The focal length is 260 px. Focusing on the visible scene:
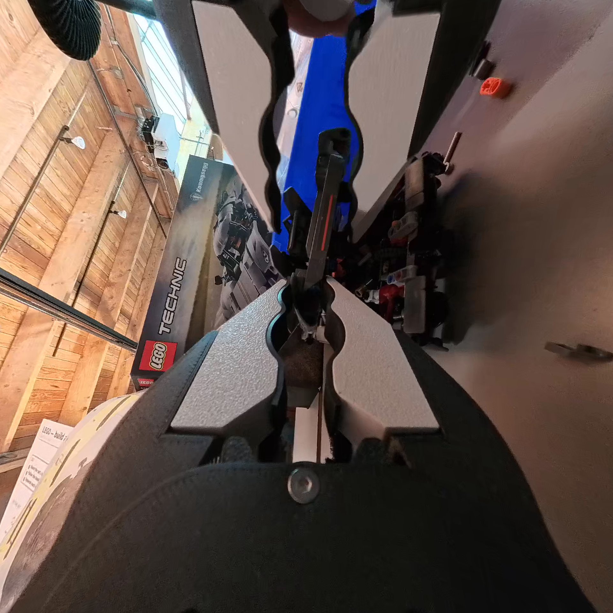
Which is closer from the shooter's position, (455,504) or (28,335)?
(455,504)

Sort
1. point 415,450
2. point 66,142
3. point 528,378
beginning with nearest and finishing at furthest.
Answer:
1. point 415,450
2. point 528,378
3. point 66,142

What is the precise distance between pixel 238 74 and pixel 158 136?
185.42 inches

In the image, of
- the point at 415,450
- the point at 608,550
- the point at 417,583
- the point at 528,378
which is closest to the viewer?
the point at 417,583

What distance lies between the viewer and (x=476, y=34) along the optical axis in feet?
0.236

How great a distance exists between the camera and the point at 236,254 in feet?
1.381

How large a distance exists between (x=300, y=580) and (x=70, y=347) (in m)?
4.829

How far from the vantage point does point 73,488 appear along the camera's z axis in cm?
22.5

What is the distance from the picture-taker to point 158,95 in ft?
14.323

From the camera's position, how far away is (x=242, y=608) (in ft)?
0.119

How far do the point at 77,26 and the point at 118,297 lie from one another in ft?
13.353

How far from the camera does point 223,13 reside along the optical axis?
0.261 ft

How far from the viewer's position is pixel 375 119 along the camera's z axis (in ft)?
0.310

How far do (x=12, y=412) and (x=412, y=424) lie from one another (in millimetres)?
3873

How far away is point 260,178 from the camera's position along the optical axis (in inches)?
4.92

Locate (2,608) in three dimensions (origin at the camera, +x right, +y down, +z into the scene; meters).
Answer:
(-0.230, 0.228, 0.193)

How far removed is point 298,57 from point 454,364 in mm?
298

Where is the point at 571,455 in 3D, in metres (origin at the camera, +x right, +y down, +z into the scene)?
(0.098, 0.055, 0.095)

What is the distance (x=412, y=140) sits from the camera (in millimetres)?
98

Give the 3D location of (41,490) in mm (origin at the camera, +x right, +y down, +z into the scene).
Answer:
(-261, 181, 252)

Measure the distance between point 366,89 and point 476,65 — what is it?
0.141m

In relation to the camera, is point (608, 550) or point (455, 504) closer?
point (455, 504)

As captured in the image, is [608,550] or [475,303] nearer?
[608,550]
